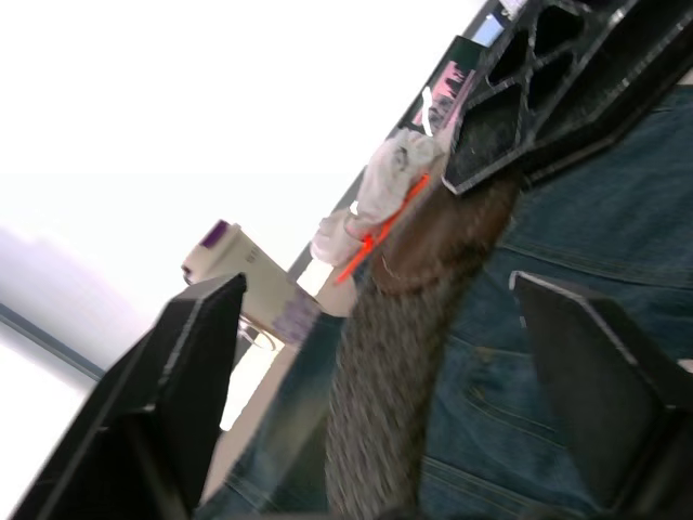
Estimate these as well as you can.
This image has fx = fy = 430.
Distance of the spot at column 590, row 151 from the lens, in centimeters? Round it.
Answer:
Depth: 8 centimeters.
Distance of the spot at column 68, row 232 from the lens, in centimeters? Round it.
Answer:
Depth: 70 centimeters.
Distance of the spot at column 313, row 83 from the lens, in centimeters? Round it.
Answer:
Depth: 93 centimeters.
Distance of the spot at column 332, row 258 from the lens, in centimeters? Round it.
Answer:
Depth: 65 centimeters.
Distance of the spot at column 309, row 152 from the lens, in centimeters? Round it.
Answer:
Depth: 88 centimeters.
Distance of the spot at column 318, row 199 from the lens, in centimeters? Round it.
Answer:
Depth: 86 centimeters.
